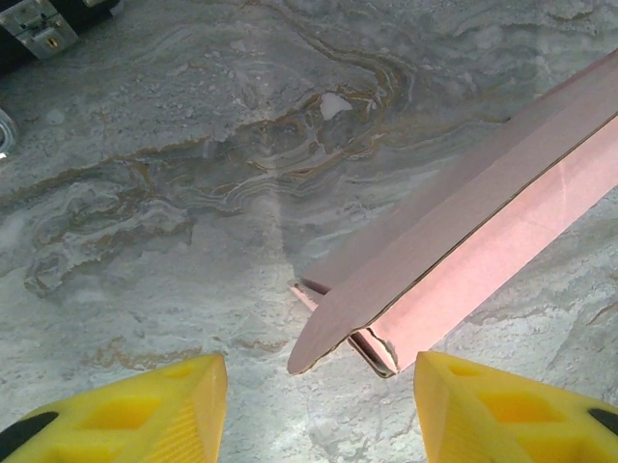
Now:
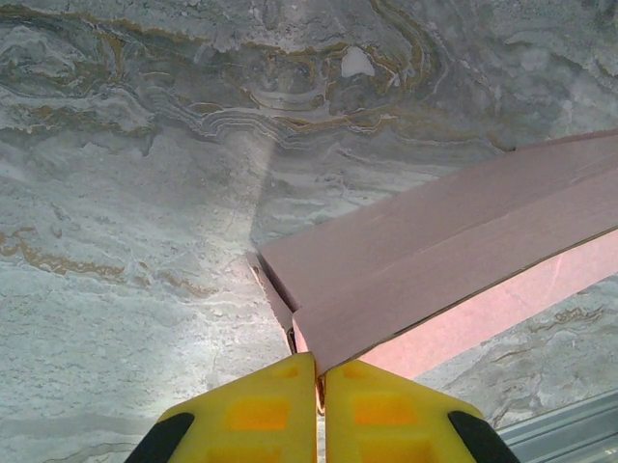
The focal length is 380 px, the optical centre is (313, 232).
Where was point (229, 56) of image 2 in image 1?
[229, 142]
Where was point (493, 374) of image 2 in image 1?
[596, 338]
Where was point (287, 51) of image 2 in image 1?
[273, 119]
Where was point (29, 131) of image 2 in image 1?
[99, 259]
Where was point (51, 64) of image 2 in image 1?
[101, 202]
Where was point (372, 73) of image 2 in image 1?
[349, 107]
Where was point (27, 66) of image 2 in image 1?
[85, 210]
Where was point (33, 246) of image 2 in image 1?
[125, 352]
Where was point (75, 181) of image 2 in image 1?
[143, 286]
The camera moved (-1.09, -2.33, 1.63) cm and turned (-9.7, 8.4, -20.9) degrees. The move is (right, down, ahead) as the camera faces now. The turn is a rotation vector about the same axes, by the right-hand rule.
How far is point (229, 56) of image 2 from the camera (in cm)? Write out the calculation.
Match in image 1: (229, 142)
Lens distortion: small
Corrected for the turn = (229, 142) rotated by (9.7, -8.4, 20.9) degrees = (217, 29)
Parallax in y = 29 - 56 = -27 px
Pixels from centre = 29 - 232 = -203 px
Depth = (focal length * move down - pixels from centre * move ahead) / parallax = (380 * (-2.33) - (-203) * 1.63) / (-27) = (-885.4 - (-330.89)) / (-27) = -554.51 / (-27) = 20.5 cm
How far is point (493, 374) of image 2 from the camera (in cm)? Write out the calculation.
Match in image 1: (596, 338)
Lens distortion: small
Corrected for the turn = (596, 338) rotated by (9.7, -8.4, 20.9) degrees = (471, 339)
Parallax in y = 339 - 374 = -35 px
Pixels from centre = 339 - 232 = 107 px
Depth = (focal length * move down - pixels from centre * move ahead) / parallax = (380 * (-2.33) - 107 * 1.63) / (-35) = (-885.4 - 174.41) / (-35) = -1059.81 / (-35) = 30.3 cm
